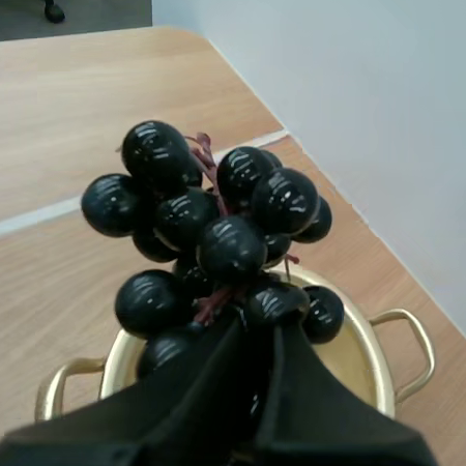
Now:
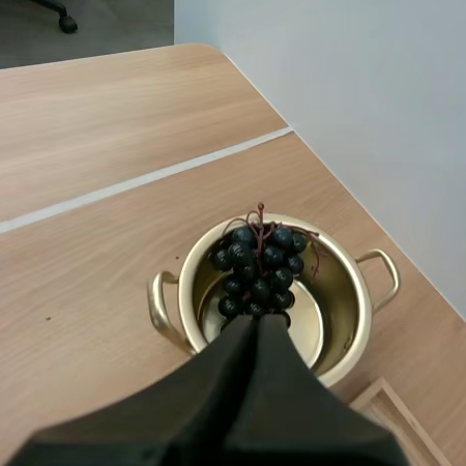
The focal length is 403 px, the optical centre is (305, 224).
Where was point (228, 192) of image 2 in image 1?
hidden
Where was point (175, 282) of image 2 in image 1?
[94, 368]
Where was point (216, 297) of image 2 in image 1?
hidden
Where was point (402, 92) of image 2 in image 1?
[436, 86]
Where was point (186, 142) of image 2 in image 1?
hidden
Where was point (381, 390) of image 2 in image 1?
out of view
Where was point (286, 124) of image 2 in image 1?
[281, 126]
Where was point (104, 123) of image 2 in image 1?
[43, 124]
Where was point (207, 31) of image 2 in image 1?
[188, 12]
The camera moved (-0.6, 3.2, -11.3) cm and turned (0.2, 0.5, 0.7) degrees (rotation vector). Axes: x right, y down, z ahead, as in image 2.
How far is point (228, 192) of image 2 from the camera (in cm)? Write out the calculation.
Same point in image 1: hidden, so can't triangulate
Depth by eye ≈ 47.9 cm
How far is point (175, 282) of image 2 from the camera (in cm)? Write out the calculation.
Same point in image 1: (94, 368)
Lens distortion: small
Corrected for the turn = (94, 368) rotated by (-0.2, -0.5, -0.7) degrees = (91, 373)
Disparity in y = 373 - 282 = 91 px
Pixels from centre = 373 - 224 = 149 px
Depth = (focal length × move down - pixels from centre × move ahead) / disparity = (403 × 3.2 - 149 × (-11.3)) / 91 = (1289.6 - (-1683.7)) / 91 = 2973.3 / 91 = 32.7 cm
